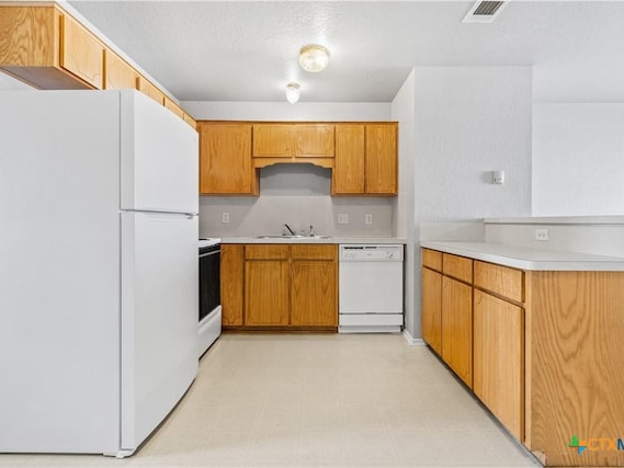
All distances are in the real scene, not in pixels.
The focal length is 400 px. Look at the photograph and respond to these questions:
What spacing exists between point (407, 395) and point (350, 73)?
2.64 metres

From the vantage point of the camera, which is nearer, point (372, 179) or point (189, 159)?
point (189, 159)

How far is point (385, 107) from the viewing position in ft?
14.6

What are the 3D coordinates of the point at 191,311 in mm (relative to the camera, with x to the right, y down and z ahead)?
(-747, 482, 2487)

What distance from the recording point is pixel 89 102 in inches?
68.5

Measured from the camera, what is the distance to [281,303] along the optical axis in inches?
151

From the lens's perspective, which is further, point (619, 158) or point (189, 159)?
point (619, 158)

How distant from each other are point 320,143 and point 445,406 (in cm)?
278

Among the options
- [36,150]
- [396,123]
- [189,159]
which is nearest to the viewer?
[36,150]

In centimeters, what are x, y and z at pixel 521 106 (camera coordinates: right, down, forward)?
(176, -107, 339)

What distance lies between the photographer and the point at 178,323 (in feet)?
7.34

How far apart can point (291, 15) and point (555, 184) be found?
11.8 ft

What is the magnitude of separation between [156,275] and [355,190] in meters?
2.64

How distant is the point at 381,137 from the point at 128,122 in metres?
2.88

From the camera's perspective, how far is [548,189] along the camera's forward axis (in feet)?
15.0

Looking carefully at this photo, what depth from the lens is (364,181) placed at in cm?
417

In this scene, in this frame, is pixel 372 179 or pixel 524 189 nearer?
pixel 524 189

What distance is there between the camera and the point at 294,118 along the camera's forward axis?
14.5ft

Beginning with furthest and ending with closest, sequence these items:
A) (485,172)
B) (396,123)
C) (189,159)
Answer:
(396,123) → (485,172) → (189,159)

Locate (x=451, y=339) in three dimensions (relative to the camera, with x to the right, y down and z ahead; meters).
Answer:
(0.92, 0.70, 2.67)

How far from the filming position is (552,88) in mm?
3988

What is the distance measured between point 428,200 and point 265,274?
1637mm

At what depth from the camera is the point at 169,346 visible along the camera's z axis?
2104 mm
